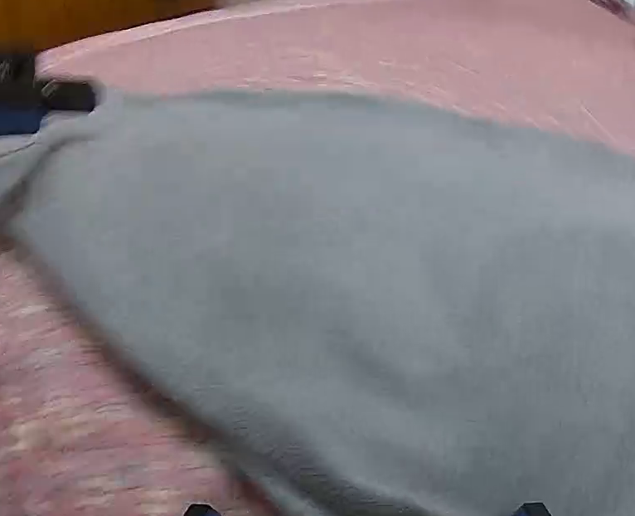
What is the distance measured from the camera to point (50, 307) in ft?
0.635

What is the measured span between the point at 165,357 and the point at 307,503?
0.216ft

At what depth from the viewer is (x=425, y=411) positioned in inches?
4.98

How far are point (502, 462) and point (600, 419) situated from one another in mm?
31

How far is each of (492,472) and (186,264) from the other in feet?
0.404

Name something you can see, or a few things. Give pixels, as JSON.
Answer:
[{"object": "soft grey fleece pants", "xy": [500, 320]}]

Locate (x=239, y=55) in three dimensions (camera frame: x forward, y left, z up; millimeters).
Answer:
(477, 77, 200)

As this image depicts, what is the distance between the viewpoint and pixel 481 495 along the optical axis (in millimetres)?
107

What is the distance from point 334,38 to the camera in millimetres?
524

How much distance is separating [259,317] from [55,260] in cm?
11.0

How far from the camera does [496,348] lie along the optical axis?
0.451 feet

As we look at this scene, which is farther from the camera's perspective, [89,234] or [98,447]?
[89,234]

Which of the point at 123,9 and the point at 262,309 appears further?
the point at 123,9

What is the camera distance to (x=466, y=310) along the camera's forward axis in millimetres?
149

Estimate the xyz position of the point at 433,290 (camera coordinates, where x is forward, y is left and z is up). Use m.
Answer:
(0.156, -0.036, -0.010)

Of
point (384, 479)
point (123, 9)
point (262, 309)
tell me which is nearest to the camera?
point (384, 479)

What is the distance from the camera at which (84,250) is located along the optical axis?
202 mm

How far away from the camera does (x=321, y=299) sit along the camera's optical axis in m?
0.158
